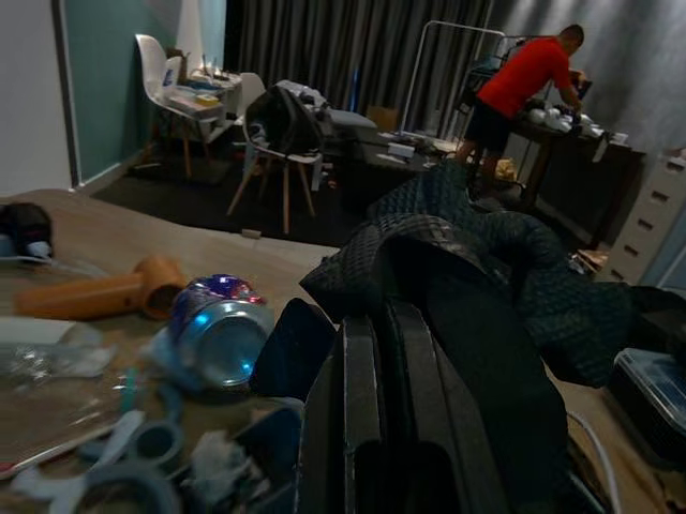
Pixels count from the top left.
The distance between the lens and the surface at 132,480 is 22.2 centimetres.
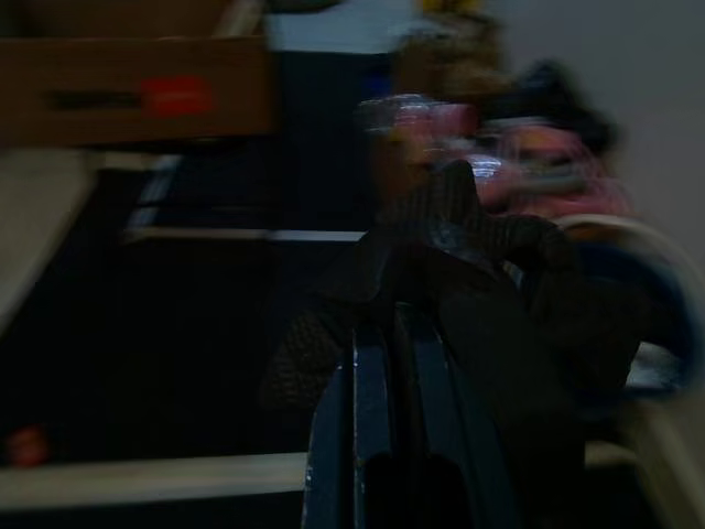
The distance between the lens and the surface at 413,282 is 11.3 centimetres.
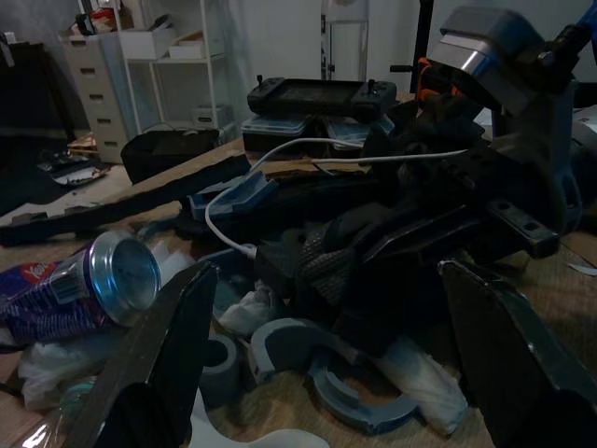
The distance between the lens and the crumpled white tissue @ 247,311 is 22.5 centimetres.
